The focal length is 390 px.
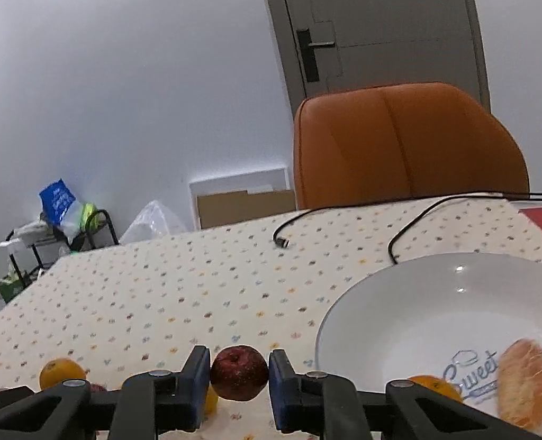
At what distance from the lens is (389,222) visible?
490mm

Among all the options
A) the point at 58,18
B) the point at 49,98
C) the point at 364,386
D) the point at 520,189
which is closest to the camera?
the point at 364,386

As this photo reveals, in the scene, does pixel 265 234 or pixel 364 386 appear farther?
pixel 265 234

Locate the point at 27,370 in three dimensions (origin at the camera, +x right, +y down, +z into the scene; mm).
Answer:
(-238, 143, 314)

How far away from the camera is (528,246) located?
361 mm

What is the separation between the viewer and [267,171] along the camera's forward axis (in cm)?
176.2

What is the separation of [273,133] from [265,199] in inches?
11.60

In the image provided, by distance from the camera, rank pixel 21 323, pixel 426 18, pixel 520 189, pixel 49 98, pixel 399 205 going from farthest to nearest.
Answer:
pixel 49 98, pixel 426 18, pixel 520 189, pixel 399 205, pixel 21 323

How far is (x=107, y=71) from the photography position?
5.511 feet

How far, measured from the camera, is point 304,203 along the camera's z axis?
1.899ft

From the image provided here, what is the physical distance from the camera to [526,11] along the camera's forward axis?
39.21 inches

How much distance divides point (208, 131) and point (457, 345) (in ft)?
5.33

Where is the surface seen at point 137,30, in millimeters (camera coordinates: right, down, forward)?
(-590, -888, 1603)

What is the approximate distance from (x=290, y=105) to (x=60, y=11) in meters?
1.25

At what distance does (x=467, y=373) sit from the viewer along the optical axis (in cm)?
22.2

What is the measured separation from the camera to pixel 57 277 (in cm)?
52.7

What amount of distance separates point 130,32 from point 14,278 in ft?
4.90

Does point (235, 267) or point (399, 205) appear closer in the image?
point (235, 267)

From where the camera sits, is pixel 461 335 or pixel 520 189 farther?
pixel 520 189

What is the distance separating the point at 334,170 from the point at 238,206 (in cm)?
118.9

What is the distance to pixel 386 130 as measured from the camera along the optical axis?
692 mm

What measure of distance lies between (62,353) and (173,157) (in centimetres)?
154.7

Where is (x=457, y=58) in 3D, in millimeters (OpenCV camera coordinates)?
(816, -722, 1496)
